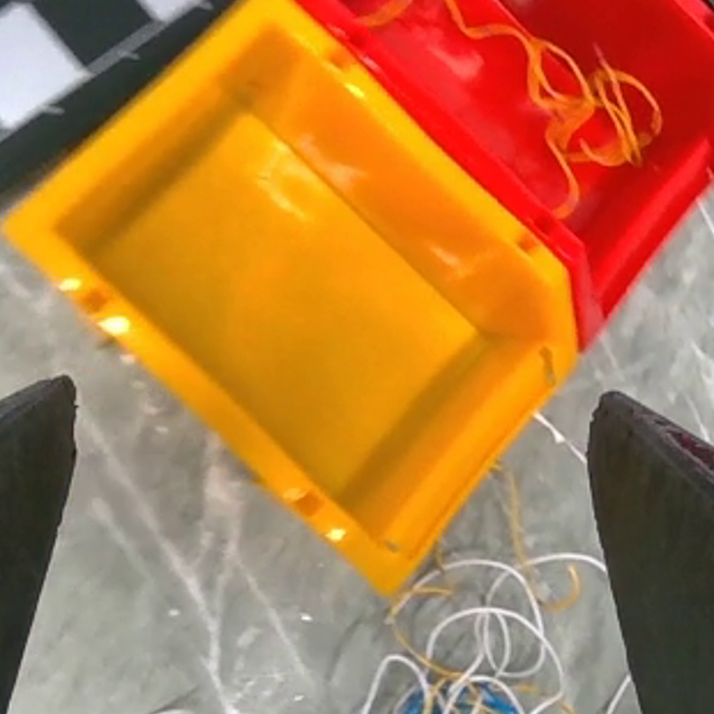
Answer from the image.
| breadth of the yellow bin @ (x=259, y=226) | 12 centimeters |
